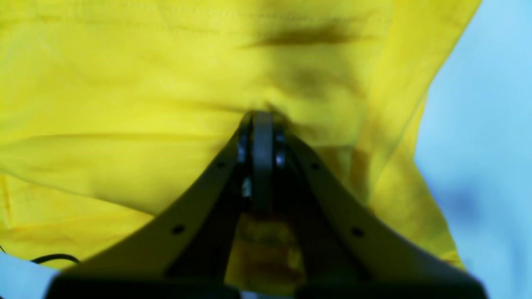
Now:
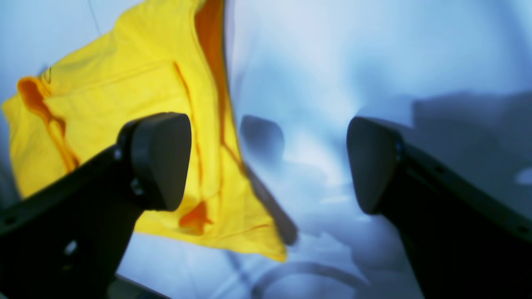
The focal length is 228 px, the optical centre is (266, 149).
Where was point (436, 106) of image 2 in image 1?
out of view
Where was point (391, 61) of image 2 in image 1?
out of view
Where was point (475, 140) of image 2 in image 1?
out of view
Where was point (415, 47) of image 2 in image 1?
out of view
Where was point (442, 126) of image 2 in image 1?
out of view
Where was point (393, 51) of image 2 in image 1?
out of view
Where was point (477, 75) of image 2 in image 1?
out of view
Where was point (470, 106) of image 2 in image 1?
out of view
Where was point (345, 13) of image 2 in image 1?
out of view
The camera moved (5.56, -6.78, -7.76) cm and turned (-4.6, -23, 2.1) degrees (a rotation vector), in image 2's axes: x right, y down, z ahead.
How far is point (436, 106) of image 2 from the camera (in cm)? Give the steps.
In image 1: out of view, so can't triangulate
Depth ≈ 9.8 cm
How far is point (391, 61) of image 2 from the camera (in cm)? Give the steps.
In image 1: out of view, so can't triangulate
Depth ≈ 10.2 cm
